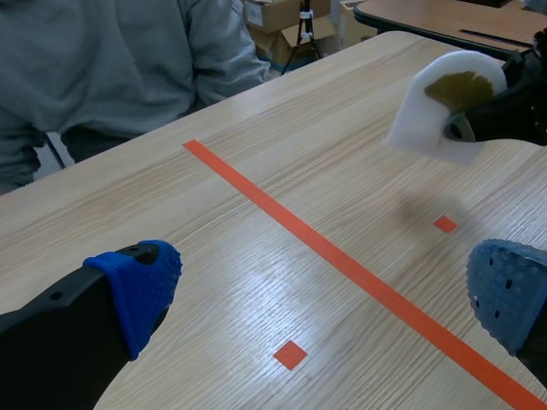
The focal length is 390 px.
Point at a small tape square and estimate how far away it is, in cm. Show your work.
Location: (292, 354)
Endpoints: (282, 347), (299, 363)
Size in the image = sqrt((299 - 282)**2 + (363 - 347)**2) = 23 px
Actual size ~ 1.9 cm
Distance from the camera = focal length * actual size / size in the image = 390 * 1.9 / 23 = 32.2 cm
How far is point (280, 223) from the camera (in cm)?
41.2
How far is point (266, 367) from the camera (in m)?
0.304
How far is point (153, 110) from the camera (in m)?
0.726
